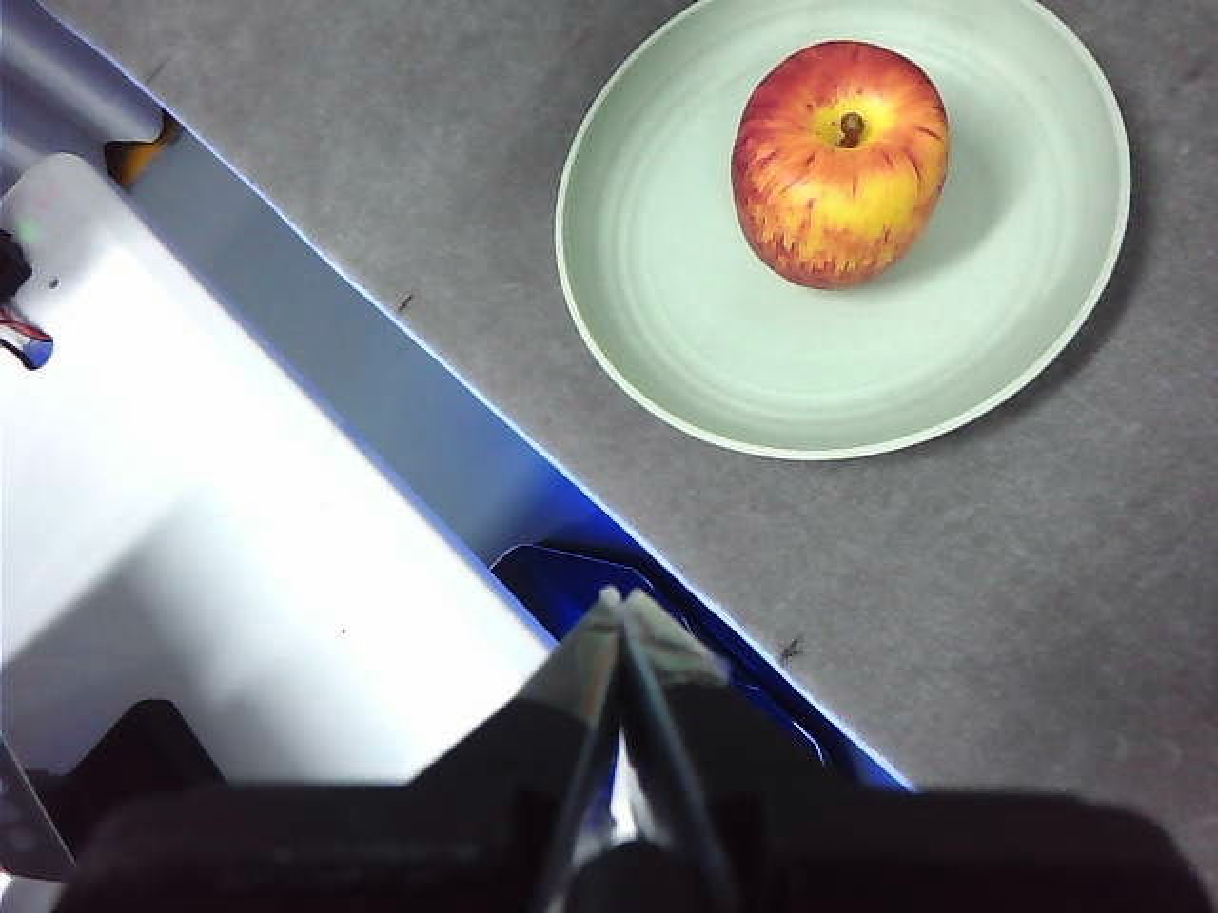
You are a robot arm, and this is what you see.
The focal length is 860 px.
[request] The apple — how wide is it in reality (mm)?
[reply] 66
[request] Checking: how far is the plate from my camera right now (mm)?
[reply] 321
